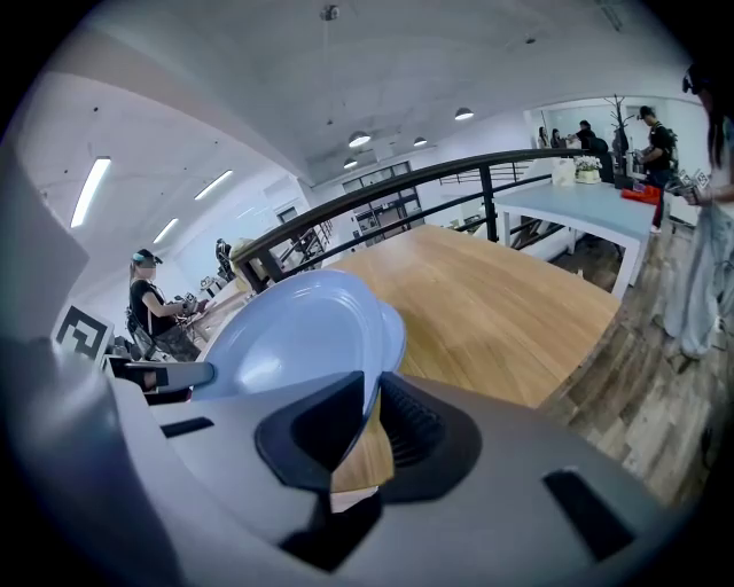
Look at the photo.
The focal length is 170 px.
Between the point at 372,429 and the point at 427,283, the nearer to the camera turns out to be the point at 372,429.
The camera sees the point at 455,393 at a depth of 0.072 m.
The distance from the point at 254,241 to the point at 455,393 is 1.020 m.
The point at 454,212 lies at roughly 5.563 m from the camera.
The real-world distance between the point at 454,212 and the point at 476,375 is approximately 6.734 m.
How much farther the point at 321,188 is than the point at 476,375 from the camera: 5.511 m.
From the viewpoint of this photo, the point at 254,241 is 0.781 m away.
